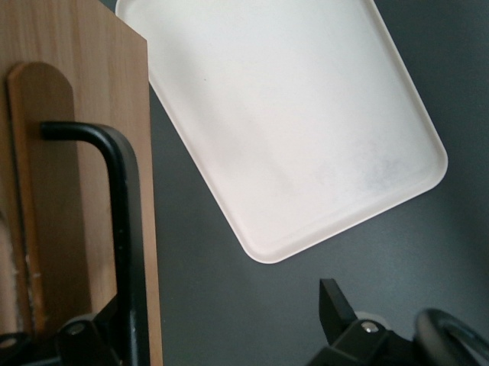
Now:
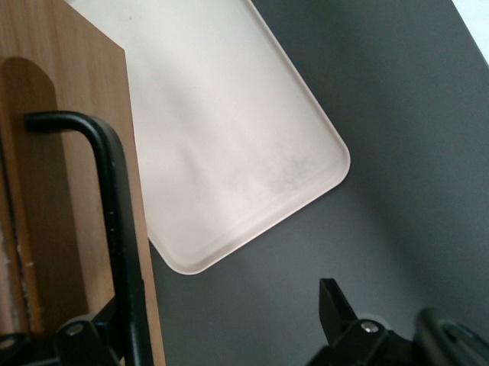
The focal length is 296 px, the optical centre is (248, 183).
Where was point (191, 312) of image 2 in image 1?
[261, 299]
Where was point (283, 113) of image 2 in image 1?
[381, 110]
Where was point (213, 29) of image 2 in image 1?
[319, 15]
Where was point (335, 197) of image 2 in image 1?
[424, 201]
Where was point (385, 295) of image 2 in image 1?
[461, 303]
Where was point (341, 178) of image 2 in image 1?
[435, 182]
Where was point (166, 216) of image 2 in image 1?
[248, 203]
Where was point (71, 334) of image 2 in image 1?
on the gripper
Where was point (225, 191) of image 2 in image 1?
[311, 184]
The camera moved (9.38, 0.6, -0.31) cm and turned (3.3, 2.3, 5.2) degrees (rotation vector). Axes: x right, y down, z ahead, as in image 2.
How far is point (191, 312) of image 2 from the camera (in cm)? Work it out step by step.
In image 1: (261, 299)
Lens distortion: small
Without the rotation = (261, 299) rotated by (-3.3, -2.3, -5.2) degrees = (261, 318)
Parallax in x = 261 - 191 = 70 px
Pixels from centre = 261 - 248 = 13 px
Depth = (focal length × move right - pixels from centre × move ahead) / parallax = (296 × 9.38 - 13 × (-0.31)) / 70 = (2776.48 - (-4.03)) / 70 = 2780.51 / 70 = 39.7 cm
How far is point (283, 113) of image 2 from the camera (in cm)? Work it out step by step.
In image 1: (381, 110)
Lens distortion: small
Without the rotation = (381, 110) rotated by (-3.3, -2.3, -5.2) degrees = (359, 118)
Parallax in x = 359 - 283 = 76 px
Pixels from centre = 359 - 248 = 111 px
Depth = (focal length × move right - pixels from centre × move ahead) / parallax = (296 × 9.38 - 111 × (-0.31)) / 76 = (2776.48 - (-34.41)) / 76 = 2810.89 / 76 = 37.0 cm
